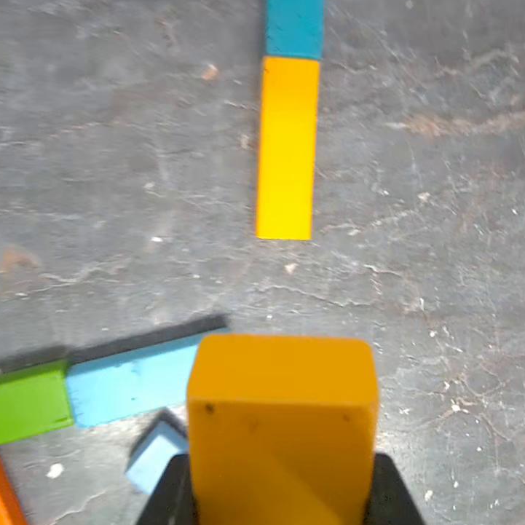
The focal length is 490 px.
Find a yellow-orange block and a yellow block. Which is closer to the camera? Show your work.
Yellow-orange block: at (287, 76), depth ≈ 25.7 cm
Yellow block: at (282, 395), depth ≈ 7.4 cm
Comparison: 7.4 < 25.7
Closer to the camera: yellow block
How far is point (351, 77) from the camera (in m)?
0.277
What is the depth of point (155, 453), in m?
0.263
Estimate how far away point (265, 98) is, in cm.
25.7
